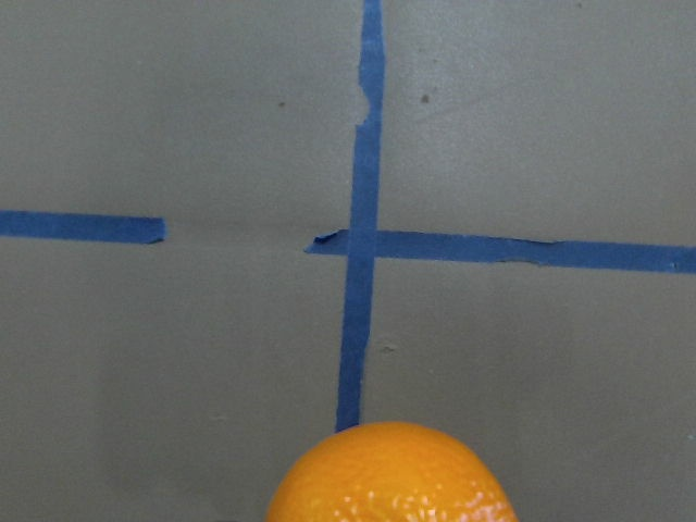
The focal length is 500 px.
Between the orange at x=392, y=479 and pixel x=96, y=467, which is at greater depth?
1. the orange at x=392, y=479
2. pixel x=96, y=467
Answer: 2.
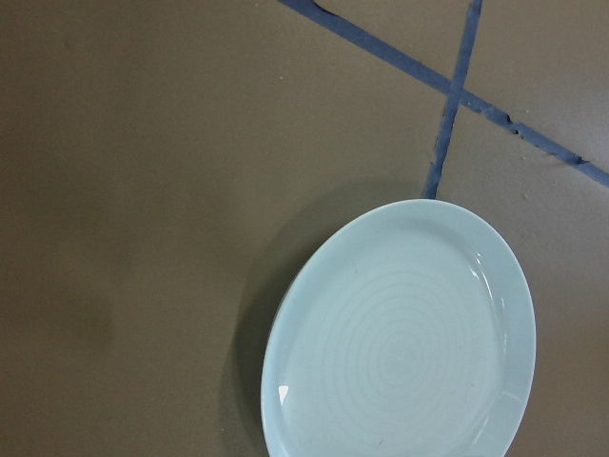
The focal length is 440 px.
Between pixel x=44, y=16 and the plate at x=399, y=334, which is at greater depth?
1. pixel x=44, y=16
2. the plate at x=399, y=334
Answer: 2.
